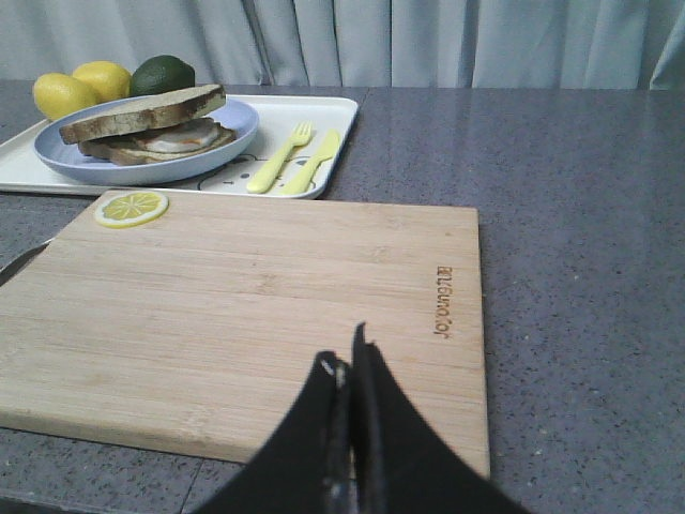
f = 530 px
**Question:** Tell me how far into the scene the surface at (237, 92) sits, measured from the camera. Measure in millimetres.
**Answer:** 763 mm

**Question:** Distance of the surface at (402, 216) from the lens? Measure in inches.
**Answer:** 16.6 in

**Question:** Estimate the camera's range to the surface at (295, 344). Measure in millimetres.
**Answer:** 309 mm

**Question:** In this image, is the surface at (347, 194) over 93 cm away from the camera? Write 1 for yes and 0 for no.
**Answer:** 0

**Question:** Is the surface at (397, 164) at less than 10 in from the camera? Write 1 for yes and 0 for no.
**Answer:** 0

